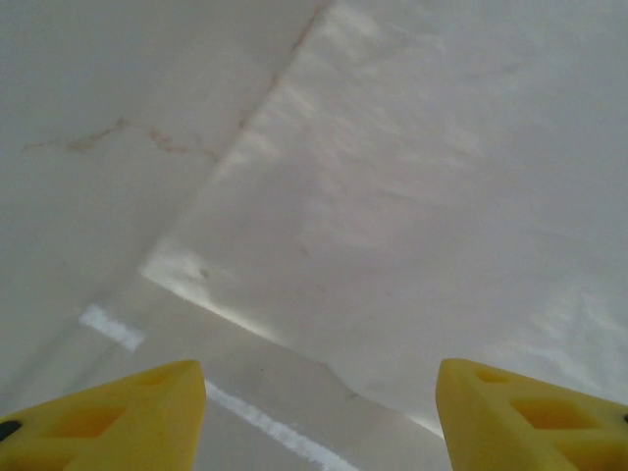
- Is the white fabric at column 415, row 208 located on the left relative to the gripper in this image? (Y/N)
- N
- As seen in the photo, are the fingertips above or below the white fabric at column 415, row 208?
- below
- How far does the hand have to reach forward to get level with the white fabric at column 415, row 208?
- approx. 110 mm
